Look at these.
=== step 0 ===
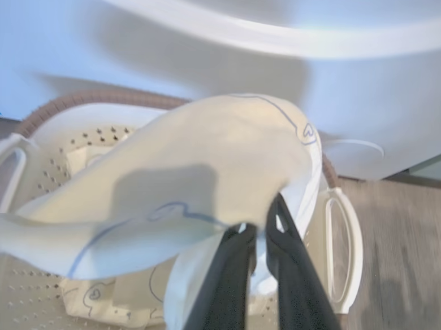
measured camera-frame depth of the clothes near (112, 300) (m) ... 0.289
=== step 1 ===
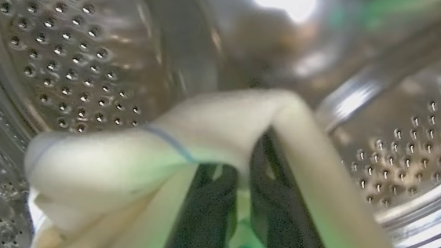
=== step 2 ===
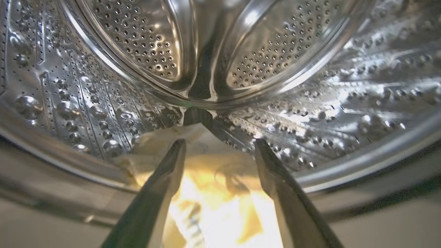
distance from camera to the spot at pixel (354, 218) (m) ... 0.127
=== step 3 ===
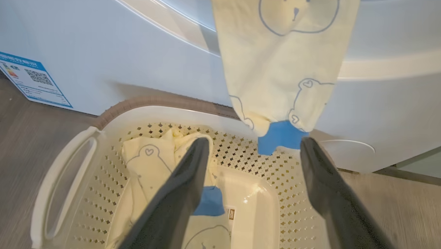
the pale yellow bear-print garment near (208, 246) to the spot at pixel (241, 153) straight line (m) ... 0.131
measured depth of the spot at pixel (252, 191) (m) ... 0.412
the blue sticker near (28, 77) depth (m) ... 0.330
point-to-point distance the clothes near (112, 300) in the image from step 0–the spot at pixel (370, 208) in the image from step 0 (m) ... 0.389
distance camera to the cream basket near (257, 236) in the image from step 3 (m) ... 0.382
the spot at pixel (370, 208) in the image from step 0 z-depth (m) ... 0.436
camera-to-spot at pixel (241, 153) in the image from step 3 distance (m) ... 0.370
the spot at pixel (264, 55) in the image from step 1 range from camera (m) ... 0.289
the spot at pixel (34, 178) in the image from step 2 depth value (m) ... 0.117
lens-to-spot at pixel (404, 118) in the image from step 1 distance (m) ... 0.296
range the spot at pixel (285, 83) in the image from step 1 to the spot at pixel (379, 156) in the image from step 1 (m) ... 0.098
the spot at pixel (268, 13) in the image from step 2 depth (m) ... 0.310
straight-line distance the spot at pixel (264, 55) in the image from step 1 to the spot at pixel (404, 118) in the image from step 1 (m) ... 0.121
